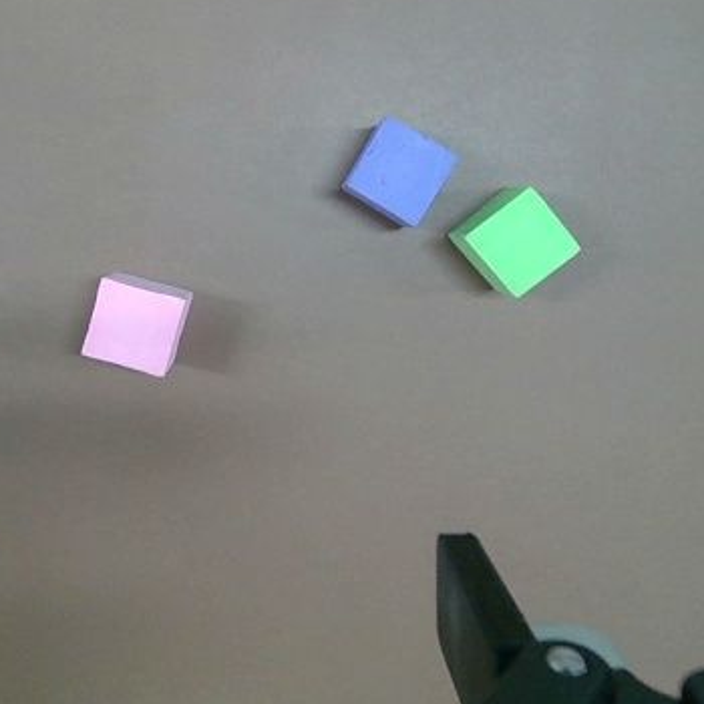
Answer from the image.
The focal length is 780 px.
Question: Is the light pink block at pixel (139,314) at a distance of less than 7 inches from the tips of the gripper fingers?
[a] Yes
[b] No
Answer: b

Question: What's the left-right separation from the fingertips to the purple block at pixel (403,167)?
[a] right 4 inches
[b] left 4 inches
Answer: a

Question: What would it take, sideways and vertically, for the arm to point at the green block at pixel (513,238)?
[a] right 8 inches, down 1 inch
[b] right 8 inches, up 1 inch
[c] left 8 inches, up 1 inch
[d] left 8 inches, down 1 inch
Answer: b

Question: How far must you still advance to be level with the purple block at pixel (403,167)?
[a] 16 inches
[b] 10 inches
Answer: a

Question: vertical distance from gripper axis to the purple block at pixel (403,167) (end-effector frame)?
[a] down 3 inches
[b] up 3 inches
Answer: b

Question: How much approach distance remains between the fingertips and the green block at pixel (513,238)?
[a] 4 inches
[b] 15 inches
[c] 8 inches
Answer: b

